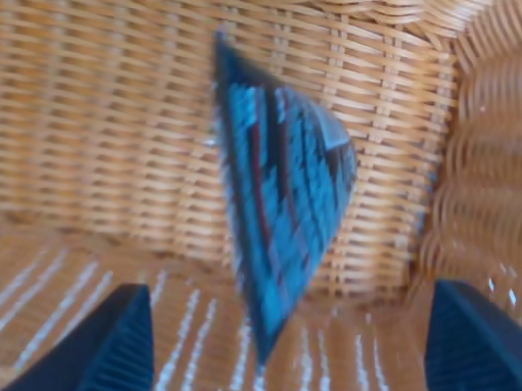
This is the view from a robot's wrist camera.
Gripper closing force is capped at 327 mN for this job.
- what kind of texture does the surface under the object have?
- It has a woven wicker texture.
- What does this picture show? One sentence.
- A dark blue-teal object with pointed ends lies in a woven wicker basket, seen from above with dark gripper tips at the bottom corners.
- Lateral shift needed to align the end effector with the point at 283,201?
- left: 0.2 centimetres
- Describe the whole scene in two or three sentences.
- The view looks down into a tan wicker basket holding a single dark, bluish object with pointed ends. Two dark, blurry gripper tips show at the bottom left and bottom right corners. The image is soft, and the basket walls rise on the right and along the bottom.
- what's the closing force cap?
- 327 mN
